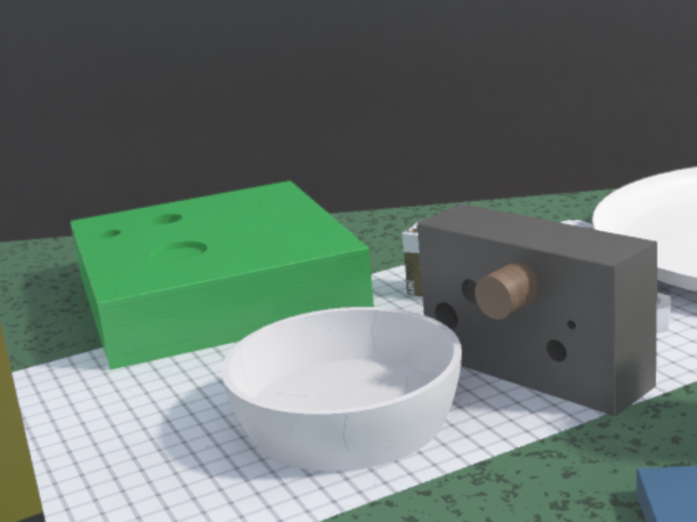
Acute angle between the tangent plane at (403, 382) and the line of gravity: 90 deg
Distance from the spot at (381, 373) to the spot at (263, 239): 14.4 centimeters
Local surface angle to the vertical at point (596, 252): 90 deg
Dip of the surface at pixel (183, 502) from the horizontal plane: 0 deg
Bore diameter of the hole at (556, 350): 1.1 centimeters
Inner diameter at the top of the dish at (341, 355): 10.3 centimeters
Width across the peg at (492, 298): 2.1 centimeters
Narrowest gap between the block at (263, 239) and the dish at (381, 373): 5.7 centimeters
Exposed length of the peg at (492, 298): 2.1 centimeters
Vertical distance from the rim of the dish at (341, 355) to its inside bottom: 2.5 centimeters
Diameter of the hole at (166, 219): 2.1 centimeters
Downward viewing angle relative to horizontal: 20 deg
